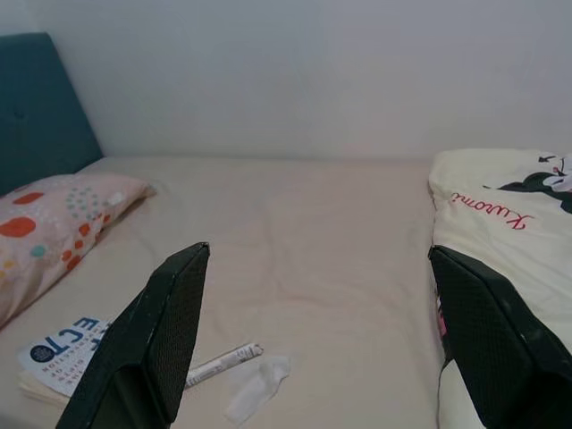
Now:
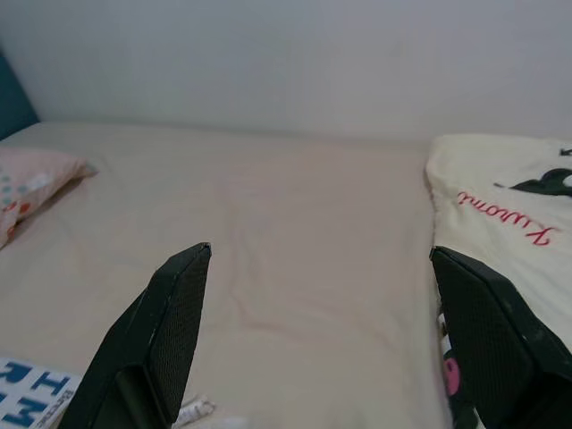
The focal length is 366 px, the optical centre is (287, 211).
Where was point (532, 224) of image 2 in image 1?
[511, 214]
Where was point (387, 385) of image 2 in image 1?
[394, 332]
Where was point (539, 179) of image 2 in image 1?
[522, 181]
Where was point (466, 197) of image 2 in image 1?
[458, 196]
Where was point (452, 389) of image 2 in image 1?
[442, 329]
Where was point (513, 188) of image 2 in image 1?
[499, 188]
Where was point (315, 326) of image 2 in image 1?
[338, 295]
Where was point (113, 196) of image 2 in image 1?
[172, 210]
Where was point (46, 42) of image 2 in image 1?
[115, 93]
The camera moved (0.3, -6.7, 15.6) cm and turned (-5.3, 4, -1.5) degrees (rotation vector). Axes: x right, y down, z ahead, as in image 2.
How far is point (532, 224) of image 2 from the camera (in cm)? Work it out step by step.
Match in image 1: (511, 214)
Lens distortion: small
Without the rotation = (511, 214) rotated by (5.3, -4, 1.5) degrees = (478, 186)
Parallax in x = 478 − 532 = -54 px
Pixels from centre = 478 − 287 = 191 px
Depth = (focal length × move right − pixels from centre × move ahead) ÷ parallax = (366 × 0.3 − 191 × 15.6) ÷ (-54) = (109.8 − 2979.6) ÷ (-54) = -2869.8 ÷ (-54) = 53.1 cm
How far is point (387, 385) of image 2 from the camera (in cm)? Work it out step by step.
Match in image 1: (394, 332)
Lens distortion: small
Without the rotation = (394, 332) rotated by (5.3, -4, 1.5) degrees = (362, 296)
Parallax in y = 296 − 385 = -89 px
Pixels from centre = 296 − 211 = 85 px
Depth = (focal length × move down − pixels from centre × move ahead) ÷ parallax = (366 × (-6.7) − 85 × 15.6) ÷ (-89) = (-2452.2 − 1326) ÷ (-89) = -3778.2 ÷ (-89) = 42.5 cm
